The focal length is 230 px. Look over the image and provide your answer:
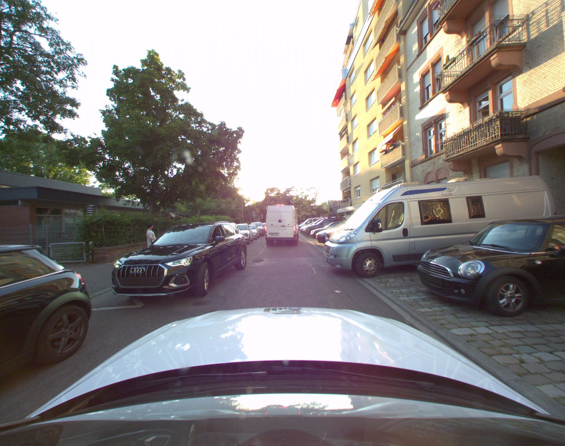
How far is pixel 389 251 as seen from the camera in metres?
6.25

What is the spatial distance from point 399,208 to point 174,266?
5.96 metres

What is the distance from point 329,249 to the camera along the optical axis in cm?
674

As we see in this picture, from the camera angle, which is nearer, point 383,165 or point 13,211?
point 13,211

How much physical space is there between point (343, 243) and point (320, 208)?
64.0m

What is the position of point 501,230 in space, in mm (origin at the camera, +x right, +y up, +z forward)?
(3953, -127, 4272)

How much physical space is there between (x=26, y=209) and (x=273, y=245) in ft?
48.6

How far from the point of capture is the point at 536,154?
8.42 m

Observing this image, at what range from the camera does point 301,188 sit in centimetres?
6765

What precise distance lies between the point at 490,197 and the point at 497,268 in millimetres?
3818

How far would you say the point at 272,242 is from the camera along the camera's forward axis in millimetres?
15217

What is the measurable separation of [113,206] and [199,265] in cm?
1936

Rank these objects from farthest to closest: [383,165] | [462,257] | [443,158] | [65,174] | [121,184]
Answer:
[65,174]
[383,165]
[121,184]
[443,158]
[462,257]

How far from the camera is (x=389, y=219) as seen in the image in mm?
7582

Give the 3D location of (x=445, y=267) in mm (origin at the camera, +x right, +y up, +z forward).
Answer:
(2791, -755, 4056)

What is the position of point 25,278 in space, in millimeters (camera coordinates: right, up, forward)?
(-3011, -645, 2683)

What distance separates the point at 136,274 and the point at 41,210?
707 inches

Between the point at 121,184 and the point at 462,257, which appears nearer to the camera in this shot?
the point at 462,257

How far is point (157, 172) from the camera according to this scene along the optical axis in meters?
13.4

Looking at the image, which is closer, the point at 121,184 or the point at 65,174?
the point at 121,184

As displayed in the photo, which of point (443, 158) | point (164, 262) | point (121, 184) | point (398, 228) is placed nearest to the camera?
point (164, 262)

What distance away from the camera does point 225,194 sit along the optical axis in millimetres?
52722

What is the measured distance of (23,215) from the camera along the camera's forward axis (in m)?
13.4
